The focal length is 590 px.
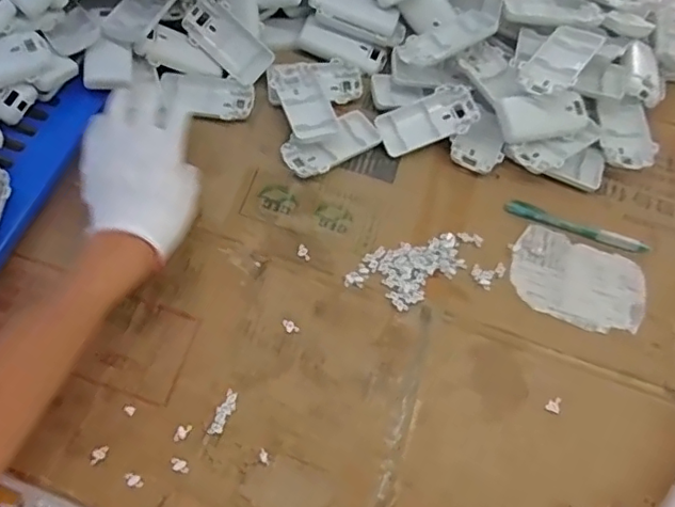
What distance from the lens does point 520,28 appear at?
2.016 feet

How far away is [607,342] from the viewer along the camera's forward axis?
536mm

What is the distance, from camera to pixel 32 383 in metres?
0.387

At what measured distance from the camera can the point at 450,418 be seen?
0.490 meters

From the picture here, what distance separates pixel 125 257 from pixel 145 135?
113 mm

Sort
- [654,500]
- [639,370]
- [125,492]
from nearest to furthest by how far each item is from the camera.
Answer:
[125,492] < [654,500] < [639,370]

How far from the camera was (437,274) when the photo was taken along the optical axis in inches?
21.15

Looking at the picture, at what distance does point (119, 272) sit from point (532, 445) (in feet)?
1.134

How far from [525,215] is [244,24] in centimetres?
33.0

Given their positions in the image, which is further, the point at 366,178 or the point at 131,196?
the point at 366,178

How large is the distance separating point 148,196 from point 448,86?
30.9 centimetres

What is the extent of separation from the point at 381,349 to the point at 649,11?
0.483m

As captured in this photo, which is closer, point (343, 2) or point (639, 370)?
point (639, 370)

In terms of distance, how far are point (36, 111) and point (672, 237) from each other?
59.9 centimetres

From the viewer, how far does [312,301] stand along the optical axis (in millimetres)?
512

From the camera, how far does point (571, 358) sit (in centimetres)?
52.4

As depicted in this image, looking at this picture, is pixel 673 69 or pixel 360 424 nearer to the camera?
pixel 360 424

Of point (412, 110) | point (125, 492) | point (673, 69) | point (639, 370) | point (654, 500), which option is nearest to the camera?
point (125, 492)

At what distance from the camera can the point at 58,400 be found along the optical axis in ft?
1.469

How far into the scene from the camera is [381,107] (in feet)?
1.928

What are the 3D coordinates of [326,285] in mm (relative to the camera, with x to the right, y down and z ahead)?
(-11, 27, 519)

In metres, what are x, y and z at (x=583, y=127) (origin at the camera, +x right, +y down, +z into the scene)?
(0.234, -0.122, 0.598)

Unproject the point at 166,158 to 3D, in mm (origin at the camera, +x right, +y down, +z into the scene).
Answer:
(-145, -81, 489)
